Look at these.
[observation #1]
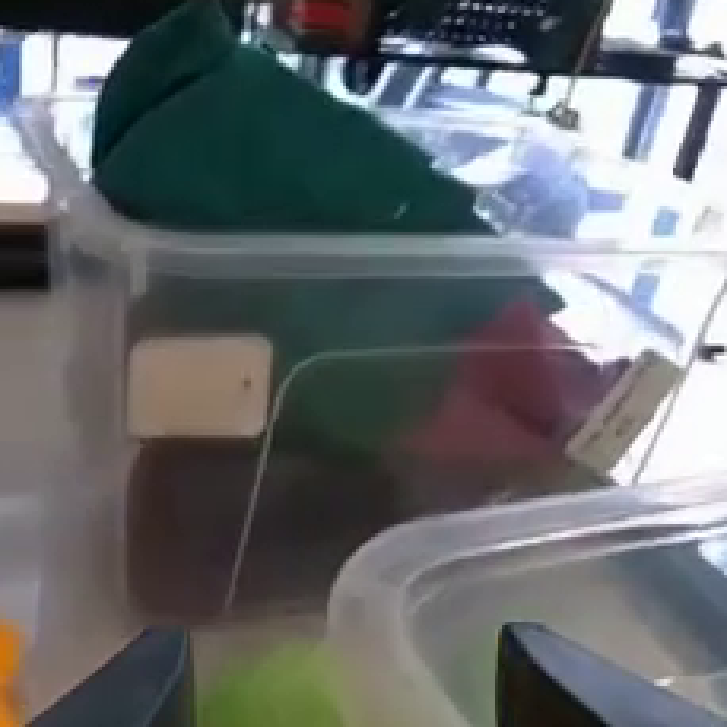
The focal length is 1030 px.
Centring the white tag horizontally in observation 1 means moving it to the right.
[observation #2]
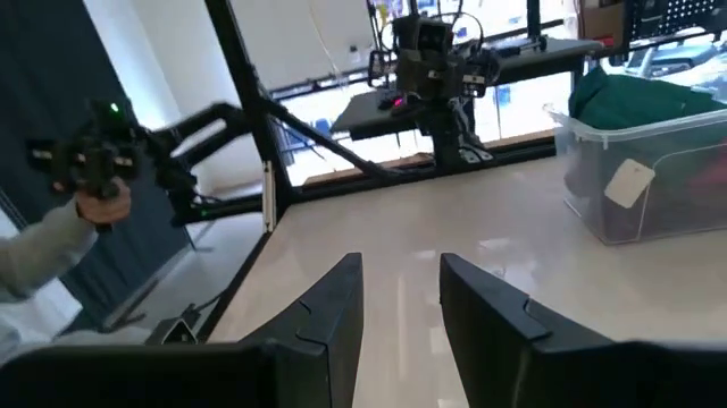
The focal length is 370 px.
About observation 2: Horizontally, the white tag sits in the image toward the right.
